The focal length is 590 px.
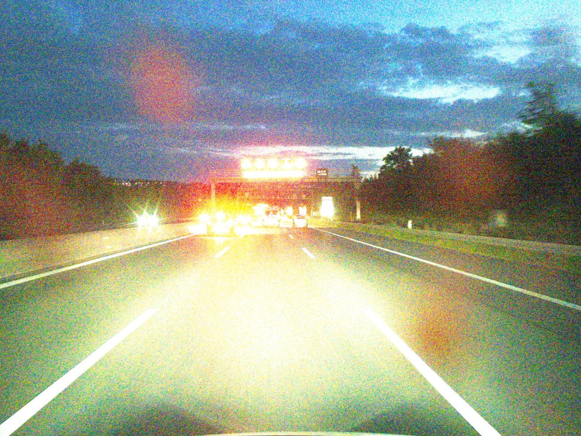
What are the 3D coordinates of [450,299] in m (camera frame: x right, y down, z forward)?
(2.99, 1.44, 10.99)

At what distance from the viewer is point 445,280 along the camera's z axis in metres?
14.2

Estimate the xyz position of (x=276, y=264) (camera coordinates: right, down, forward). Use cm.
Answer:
(-43, 135, 1784)

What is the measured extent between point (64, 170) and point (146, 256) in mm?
65108

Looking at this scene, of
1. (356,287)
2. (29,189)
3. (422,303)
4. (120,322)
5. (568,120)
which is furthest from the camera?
(29,189)

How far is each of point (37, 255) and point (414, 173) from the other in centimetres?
4266

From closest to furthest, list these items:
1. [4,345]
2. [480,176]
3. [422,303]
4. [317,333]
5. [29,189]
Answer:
1. [4,345]
2. [317,333]
3. [422,303]
4. [480,176]
5. [29,189]

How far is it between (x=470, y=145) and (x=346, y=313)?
42.5 m

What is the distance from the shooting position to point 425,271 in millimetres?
16640

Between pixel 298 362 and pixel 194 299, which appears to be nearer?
pixel 298 362

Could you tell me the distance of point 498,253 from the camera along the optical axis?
78.2 ft

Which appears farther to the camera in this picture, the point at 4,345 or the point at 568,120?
the point at 568,120

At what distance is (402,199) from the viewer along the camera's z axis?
6142 cm

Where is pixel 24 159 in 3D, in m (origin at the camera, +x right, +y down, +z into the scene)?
(-31.88, -6.65, 69.96)

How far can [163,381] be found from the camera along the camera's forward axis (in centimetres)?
544

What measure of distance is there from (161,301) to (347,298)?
3.37 meters

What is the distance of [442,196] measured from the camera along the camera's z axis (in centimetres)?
4815

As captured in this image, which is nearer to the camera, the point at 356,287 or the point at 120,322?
the point at 120,322

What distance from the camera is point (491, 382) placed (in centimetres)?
551

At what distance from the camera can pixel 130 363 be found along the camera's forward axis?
590 centimetres

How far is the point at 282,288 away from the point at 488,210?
29.4 meters

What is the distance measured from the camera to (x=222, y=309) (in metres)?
9.52

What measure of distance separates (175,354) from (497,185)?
35.3 metres
